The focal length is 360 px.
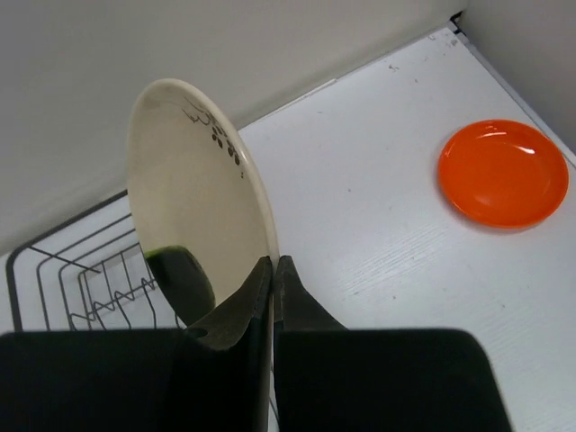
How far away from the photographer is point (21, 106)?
37.3cm

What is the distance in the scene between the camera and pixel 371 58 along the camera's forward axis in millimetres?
555

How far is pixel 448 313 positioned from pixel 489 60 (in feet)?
1.283

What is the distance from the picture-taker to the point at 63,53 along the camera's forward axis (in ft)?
1.136

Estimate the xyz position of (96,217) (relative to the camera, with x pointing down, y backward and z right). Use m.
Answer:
(-0.002, -0.549, -0.300)

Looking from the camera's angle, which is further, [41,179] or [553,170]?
[41,179]

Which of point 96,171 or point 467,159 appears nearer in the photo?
point 467,159

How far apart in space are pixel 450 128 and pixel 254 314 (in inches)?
19.35

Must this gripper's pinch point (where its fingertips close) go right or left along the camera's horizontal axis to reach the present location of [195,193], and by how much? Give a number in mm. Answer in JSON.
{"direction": "left", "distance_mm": 44}

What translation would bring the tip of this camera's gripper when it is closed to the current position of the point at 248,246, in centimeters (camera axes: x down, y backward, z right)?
(-0.6, -1.8, -1.4)

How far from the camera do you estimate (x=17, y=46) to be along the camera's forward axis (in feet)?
1.060

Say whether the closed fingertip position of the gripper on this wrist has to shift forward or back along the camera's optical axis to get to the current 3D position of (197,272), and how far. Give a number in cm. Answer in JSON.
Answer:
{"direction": "forward", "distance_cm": 5.4}

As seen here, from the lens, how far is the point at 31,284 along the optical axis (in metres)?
0.531

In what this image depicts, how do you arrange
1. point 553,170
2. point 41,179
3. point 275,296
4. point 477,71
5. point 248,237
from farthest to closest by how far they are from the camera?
point 477,71
point 41,179
point 553,170
point 248,237
point 275,296

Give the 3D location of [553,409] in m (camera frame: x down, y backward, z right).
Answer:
(0.202, -0.372, 0.278)

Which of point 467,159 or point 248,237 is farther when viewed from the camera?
point 467,159

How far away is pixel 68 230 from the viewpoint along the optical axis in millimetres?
550

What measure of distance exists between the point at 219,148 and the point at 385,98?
1.405 feet

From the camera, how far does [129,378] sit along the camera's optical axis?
1.22 inches

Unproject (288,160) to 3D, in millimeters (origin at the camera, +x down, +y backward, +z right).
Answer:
(-85, -520, -2)

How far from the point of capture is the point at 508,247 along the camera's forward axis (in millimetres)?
430

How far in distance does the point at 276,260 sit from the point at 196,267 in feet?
0.272

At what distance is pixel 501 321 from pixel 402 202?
7.12 inches

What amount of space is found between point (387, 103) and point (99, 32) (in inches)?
14.76

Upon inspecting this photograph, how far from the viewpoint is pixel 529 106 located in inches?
19.86

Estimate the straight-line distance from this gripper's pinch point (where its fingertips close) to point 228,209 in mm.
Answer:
40

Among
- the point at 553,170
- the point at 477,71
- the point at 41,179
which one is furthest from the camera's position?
the point at 477,71
